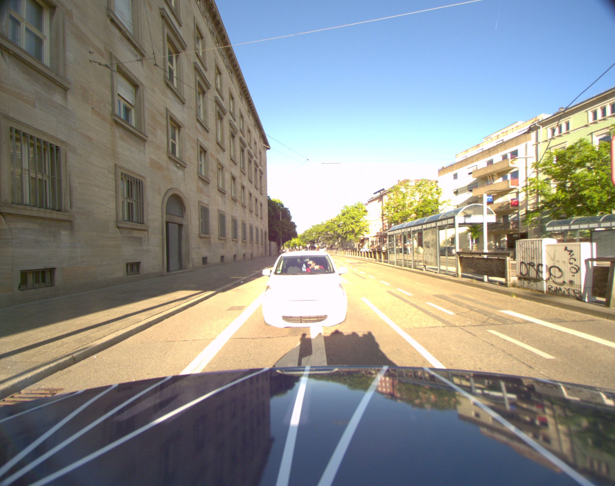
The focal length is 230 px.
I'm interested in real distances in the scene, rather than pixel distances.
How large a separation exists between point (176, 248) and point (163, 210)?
2536mm

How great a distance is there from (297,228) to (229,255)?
50.1 m

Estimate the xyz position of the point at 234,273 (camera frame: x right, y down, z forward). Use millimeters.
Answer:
(-4711, 1999, 14705)

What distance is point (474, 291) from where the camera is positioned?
771cm

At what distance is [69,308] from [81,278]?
1761 mm

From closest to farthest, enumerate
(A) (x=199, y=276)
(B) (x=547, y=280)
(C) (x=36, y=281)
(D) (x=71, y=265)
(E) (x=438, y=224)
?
(B) (x=547, y=280) < (C) (x=36, y=281) < (D) (x=71, y=265) < (E) (x=438, y=224) < (A) (x=199, y=276)

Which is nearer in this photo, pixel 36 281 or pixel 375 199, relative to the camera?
pixel 36 281

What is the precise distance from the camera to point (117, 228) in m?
8.86

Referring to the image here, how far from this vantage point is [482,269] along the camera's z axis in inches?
316

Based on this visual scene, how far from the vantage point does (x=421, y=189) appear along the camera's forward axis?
4199cm

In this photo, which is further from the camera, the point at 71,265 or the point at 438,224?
the point at 438,224

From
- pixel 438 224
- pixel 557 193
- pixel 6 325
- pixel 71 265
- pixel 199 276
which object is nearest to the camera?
pixel 6 325

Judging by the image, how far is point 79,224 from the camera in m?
7.53

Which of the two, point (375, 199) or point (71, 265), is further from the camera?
point (375, 199)

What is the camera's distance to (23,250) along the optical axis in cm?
602

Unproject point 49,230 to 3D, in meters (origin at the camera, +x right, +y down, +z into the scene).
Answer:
(-7.41, -0.36, 6.64)

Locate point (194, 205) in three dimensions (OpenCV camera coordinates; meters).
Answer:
(-7.37, -2.38, 15.06)

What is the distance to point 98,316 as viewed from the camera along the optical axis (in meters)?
5.53

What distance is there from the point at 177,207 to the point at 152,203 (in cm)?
251

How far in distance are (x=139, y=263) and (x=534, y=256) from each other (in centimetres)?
1408

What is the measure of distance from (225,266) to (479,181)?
38.7m

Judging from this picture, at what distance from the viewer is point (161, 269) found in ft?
37.8

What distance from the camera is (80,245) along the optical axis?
7.51m
